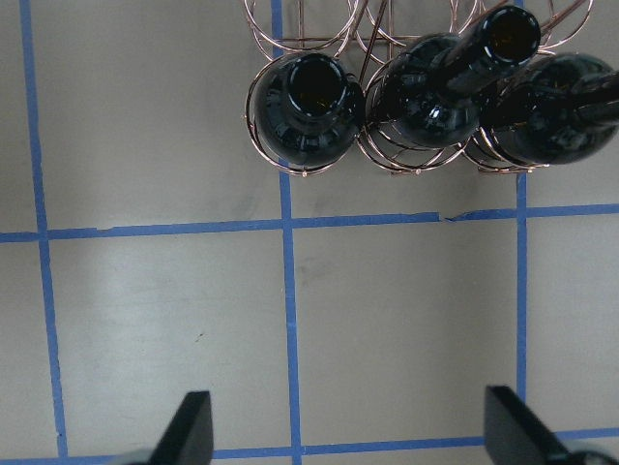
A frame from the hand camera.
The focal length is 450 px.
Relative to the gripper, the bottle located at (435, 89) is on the right.
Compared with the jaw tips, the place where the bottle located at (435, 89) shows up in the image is higher.
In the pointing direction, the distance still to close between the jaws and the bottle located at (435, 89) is 0.113 meters.
